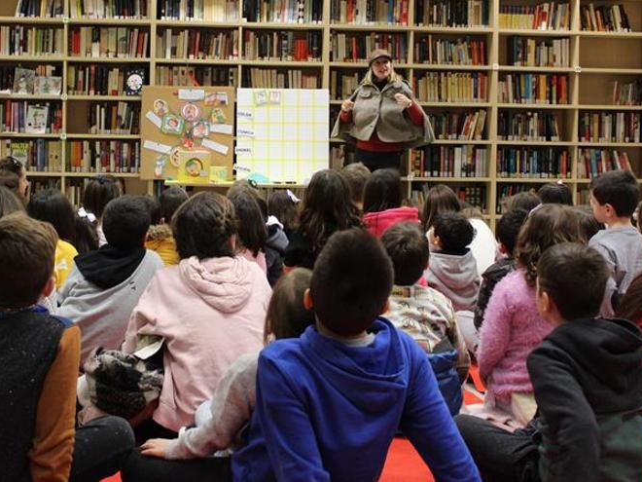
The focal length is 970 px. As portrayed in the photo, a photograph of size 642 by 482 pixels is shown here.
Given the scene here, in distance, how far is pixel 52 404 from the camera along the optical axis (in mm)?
2111

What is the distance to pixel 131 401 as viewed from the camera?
8.65ft

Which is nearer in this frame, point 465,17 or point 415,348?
point 415,348

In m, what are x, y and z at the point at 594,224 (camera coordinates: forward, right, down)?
(4.59, 1.30, -0.08)

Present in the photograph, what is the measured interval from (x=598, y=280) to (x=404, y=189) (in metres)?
6.36

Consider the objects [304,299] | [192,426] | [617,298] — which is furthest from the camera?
[617,298]

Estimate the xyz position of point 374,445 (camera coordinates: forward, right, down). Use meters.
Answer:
(1.91, 0.11, 0.40)

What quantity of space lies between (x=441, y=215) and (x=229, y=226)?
5.03ft

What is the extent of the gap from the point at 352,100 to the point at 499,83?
1.81m

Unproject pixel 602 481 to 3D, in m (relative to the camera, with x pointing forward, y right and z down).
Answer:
(2.14, 0.62, 0.53)

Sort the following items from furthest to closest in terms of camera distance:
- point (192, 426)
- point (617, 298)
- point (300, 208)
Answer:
point (300, 208)
point (617, 298)
point (192, 426)

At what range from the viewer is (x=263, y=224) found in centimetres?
422

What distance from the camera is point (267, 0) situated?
842 cm

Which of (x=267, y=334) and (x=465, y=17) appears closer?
(x=267, y=334)

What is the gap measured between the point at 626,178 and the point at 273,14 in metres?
4.93

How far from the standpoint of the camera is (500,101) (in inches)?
340

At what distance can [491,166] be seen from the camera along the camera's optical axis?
8600 millimetres

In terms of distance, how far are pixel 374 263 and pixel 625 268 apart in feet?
8.03

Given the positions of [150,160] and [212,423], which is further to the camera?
[150,160]

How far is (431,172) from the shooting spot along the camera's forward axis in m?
8.65

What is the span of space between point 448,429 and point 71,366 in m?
0.83

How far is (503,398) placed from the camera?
2.86 meters

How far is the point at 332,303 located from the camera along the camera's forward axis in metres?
1.85
